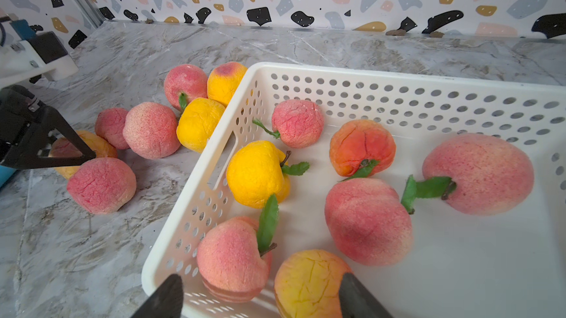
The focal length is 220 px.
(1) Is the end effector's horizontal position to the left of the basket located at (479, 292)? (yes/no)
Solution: yes
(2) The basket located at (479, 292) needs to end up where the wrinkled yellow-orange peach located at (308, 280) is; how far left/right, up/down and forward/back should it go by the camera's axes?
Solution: left: 15.6 cm; up: 2.3 cm; back: 2.6 cm
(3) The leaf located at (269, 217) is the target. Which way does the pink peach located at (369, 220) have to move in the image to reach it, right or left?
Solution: left
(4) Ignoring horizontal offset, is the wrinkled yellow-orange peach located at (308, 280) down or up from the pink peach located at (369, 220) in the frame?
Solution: down
